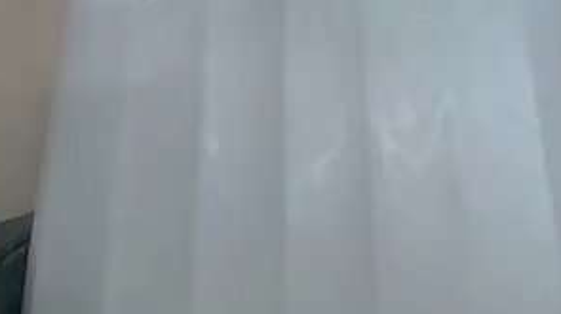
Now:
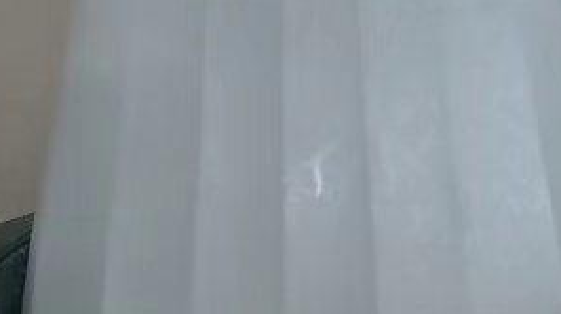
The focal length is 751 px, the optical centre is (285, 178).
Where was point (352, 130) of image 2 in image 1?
moved
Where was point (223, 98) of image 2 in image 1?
moved
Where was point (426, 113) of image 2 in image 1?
moved
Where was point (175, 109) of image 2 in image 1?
moved
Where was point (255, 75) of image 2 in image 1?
moved
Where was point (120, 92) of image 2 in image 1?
moved
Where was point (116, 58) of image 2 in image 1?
moved
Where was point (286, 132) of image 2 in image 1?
moved
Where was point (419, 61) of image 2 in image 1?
moved
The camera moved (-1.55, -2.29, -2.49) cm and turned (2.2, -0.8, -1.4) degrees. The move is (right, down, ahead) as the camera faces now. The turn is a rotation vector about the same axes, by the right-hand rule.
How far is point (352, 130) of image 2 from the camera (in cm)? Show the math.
Same point in image 1: it moved, so can't triangulate
Depth ≈ 7.2 cm
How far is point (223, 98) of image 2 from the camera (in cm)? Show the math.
Same point in image 1: it moved, so can't triangulate
Depth ≈ 7.5 cm
